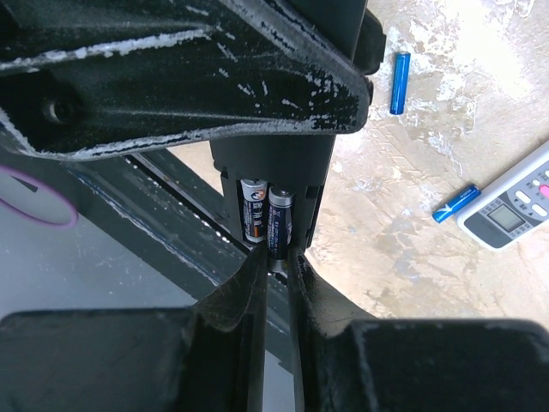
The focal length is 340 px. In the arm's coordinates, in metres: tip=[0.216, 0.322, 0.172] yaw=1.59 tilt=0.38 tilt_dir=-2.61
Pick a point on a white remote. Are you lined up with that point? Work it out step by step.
White remote: at (511, 208)
Spot straight below the gripper: (278, 251)
Error right in the picture ~ 0.160 m
Error up in the picture ~ -0.045 m (measured parallel to the ground, though from here the point appears above the landing spot)
Picture right, in the arm's axes = (cos(yaw), sin(yaw)) = (cos(1.59), sin(1.59)) = (-0.019, 1.000)
Picture up, in the arm's axes = (-sin(yaw), cos(yaw)) = (-1.000, -0.019)
Move = error right * picture right + error up * picture up = 0.160 * (-0.019, 1.000) + (-0.045) * (-1.000, -0.019) = (0.042, 0.161) m
Target = tip + move = (0.216, 0.322) + (0.042, 0.161) = (0.258, 0.483) m
Distance to move = sqrt(0.042**2 + 0.161**2) = 0.166 m
Lined up (within 0.02 m)? 0.166 >= 0.02, so no
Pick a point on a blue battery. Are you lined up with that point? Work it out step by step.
Blue battery: at (403, 57)
Spot straight below the gripper: (278, 251)
Error right in the picture ~ 0.058 m
Error up in the picture ~ 0.062 m
Picture right, in the arm's axes = (cos(yaw), sin(yaw)) = (cos(1.59), sin(1.59)) = (-0.019, 1.000)
Picture up, in the arm's axes = (-sin(yaw), cos(yaw)) = (-1.000, -0.019)
Move = error right * picture right + error up * picture up = 0.058 * (-0.019, 1.000) + 0.062 * (-1.000, -0.019) = (-0.063, 0.057) m
Target = tip + move = (0.216, 0.322) + (-0.063, 0.057) = (0.153, 0.379) m
Distance to move = sqrt((-0.063)**2 + 0.057**2) = 0.085 m
Lined up (within 0.02 m)? 0.085 >= 0.02, so no
